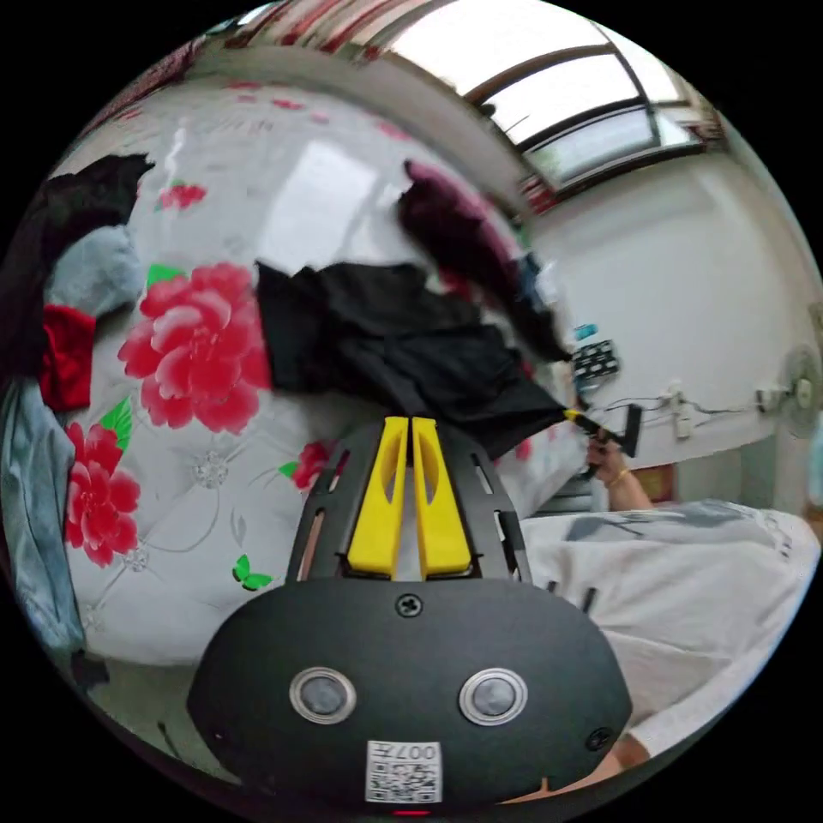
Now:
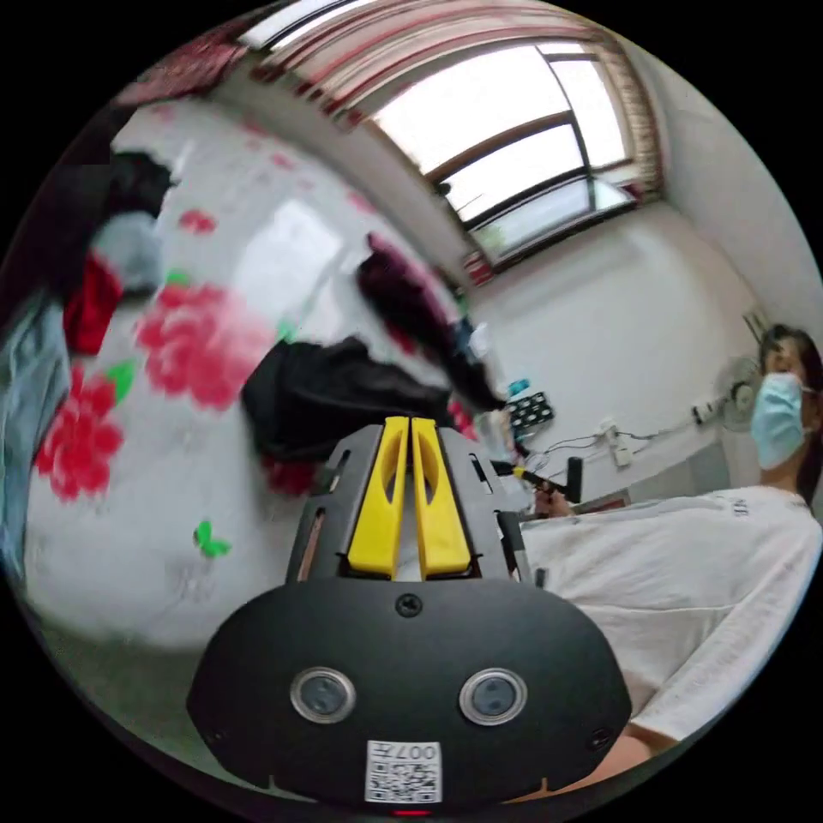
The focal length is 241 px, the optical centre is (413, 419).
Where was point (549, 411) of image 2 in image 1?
[615, 363]
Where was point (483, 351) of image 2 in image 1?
[552, 296]
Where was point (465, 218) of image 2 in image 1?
[516, 140]
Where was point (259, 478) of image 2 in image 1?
[294, 496]
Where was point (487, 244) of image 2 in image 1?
[545, 169]
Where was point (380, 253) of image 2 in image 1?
[422, 183]
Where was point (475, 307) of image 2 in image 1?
[538, 237]
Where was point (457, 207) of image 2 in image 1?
[505, 127]
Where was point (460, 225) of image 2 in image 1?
[512, 147]
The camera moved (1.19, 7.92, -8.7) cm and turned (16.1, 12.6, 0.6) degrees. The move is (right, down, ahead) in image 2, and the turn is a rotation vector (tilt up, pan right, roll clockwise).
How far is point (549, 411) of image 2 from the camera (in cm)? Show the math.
Same point in image 1: (615, 363)
Lens distortion: too large to triangulate
Depth by eye ≈ 182.4 cm
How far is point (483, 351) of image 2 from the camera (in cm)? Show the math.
Same point in image 1: (552, 296)
Lens distortion: too large to triangulate
Depth by eye ≈ 101.7 cm
